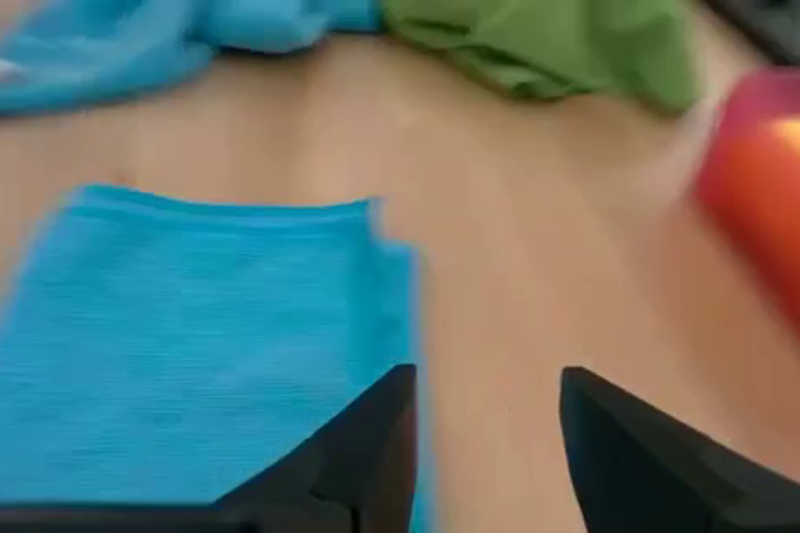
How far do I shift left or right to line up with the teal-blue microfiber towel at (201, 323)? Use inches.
left by 4.1 inches

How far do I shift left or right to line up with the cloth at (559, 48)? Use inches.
right by 3.0 inches

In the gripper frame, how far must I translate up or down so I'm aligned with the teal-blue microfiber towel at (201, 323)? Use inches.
down by 1.2 inches

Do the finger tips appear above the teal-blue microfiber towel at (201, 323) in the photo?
no

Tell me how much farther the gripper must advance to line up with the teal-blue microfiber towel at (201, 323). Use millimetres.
112 millimetres

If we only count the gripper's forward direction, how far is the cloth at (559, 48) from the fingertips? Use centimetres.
30.1 centimetres

